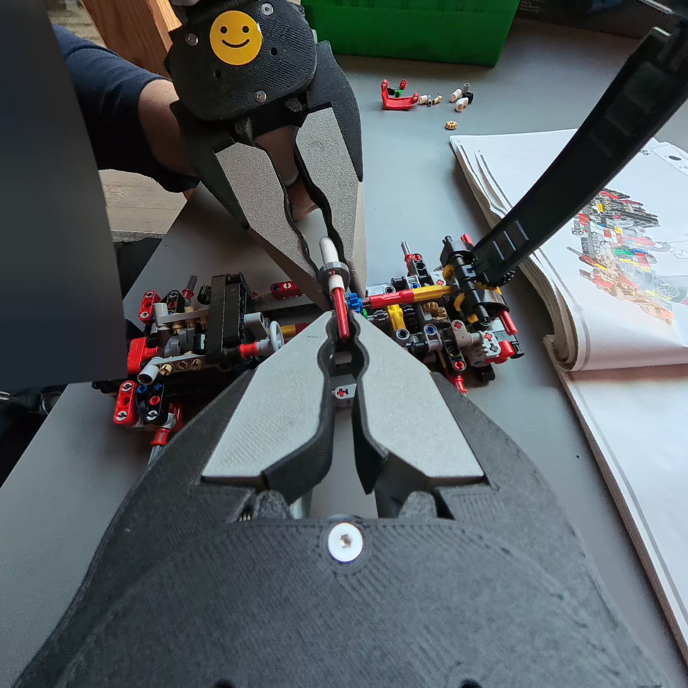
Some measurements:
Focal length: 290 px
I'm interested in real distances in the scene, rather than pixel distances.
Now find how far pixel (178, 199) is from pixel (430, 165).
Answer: approximately 157 centimetres
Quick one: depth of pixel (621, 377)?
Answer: approximately 17 centimetres
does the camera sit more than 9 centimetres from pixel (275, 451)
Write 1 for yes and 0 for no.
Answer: 0
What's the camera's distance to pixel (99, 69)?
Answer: approximately 23 centimetres
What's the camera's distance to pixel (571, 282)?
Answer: approximately 18 centimetres
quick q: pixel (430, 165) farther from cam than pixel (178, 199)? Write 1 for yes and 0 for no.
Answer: 0
